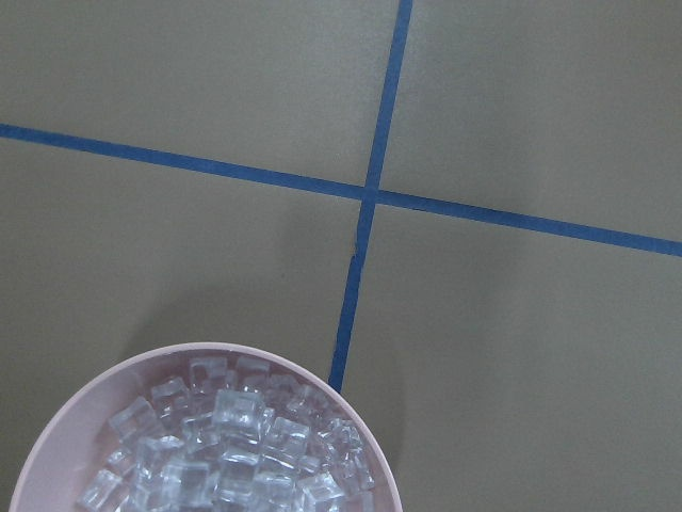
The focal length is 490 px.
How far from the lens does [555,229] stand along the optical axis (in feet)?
1.154

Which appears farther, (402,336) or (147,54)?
(147,54)

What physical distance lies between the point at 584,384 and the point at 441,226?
0.483ft

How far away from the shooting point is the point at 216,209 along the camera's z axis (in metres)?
0.358

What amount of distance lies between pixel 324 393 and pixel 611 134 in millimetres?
277

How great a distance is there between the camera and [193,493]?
11.10 inches

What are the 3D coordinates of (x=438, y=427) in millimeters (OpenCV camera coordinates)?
(67, 120, 341)

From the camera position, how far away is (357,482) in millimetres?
285

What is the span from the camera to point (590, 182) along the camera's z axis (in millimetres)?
354

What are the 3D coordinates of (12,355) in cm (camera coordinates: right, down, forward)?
(-23.6, 7.3, 35.2)

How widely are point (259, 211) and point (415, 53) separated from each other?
6.47 inches

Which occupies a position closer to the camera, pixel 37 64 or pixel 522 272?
pixel 522 272

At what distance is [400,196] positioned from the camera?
356 millimetres

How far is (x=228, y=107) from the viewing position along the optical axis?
1.199 ft

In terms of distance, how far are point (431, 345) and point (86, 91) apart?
0.316 metres

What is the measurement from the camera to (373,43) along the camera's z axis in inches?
14.47

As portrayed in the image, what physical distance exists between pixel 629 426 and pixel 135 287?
0.360 m

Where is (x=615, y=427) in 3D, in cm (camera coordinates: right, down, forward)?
(18.8, 11.9, 33.9)

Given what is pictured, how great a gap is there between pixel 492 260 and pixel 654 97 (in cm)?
17.1

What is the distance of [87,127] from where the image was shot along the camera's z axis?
0.366 m

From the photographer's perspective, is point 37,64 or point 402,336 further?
point 37,64
